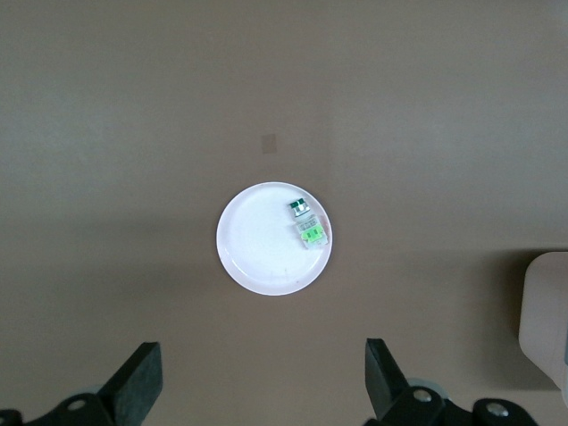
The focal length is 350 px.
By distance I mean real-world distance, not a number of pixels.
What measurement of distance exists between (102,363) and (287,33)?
0.63m

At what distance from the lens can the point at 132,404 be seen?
12.2 cm

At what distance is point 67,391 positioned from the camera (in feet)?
1.97

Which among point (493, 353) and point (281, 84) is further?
point (493, 353)

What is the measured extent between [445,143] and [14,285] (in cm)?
75.0

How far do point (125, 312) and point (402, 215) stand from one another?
494 millimetres

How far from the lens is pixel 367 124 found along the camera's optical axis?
55.3 cm

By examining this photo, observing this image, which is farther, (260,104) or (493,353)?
(493,353)

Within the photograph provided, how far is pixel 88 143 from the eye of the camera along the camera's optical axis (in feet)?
1.81

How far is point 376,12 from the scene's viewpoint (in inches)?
20.97

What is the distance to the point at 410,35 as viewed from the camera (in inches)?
21.14

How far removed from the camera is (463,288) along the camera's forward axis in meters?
0.59

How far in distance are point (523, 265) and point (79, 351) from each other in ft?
2.56

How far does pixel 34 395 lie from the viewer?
0.60m

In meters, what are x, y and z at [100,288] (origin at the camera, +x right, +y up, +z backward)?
(-0.309, -0.128, -0.580)

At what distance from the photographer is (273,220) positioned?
0.57 m

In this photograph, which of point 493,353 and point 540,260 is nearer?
point 540,260

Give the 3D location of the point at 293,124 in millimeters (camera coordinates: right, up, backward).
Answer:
(15, 140, -551)

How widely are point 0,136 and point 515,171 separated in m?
0.83

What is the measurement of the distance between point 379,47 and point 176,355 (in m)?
0.61

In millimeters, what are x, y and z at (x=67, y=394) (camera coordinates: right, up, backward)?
(-380, -318, -602)
